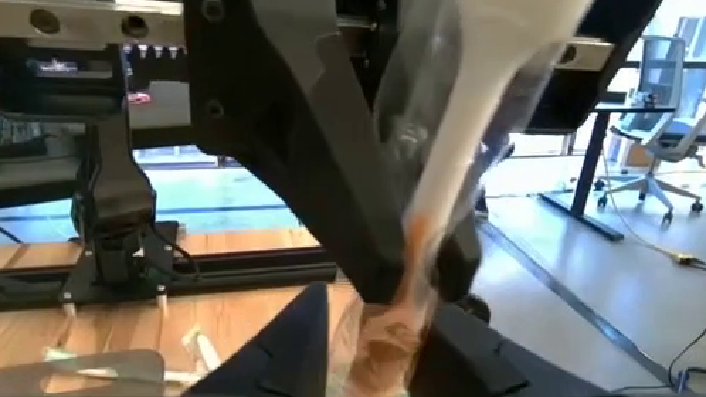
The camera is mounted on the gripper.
From where the picture was taken, pixel x=662, y=131 is about three hundred thirty-three centimetres away.
Looking through the camera, pixel x=499, y=297 is about two hundred twenty-nine centimetres away.
Measured from the camera, the wrapped handle at pixel x=390, y=319 is eight centimetres away.
Of pixel x=642, y=200 and pixel x=298, y=12, the one in front from the camera's view is pixel x=298, y=12.
In this image, the depth of pixel x=152, y=0 is roughly eleven centimetres.
Pixel x=499, y=297 and the wrapped handle at pixel x=390, y=319 sit about two hundred thirty-seven centimetres from each other.
The picture puts pixel x=634, y=40 at a depth of fourteen centimetres.
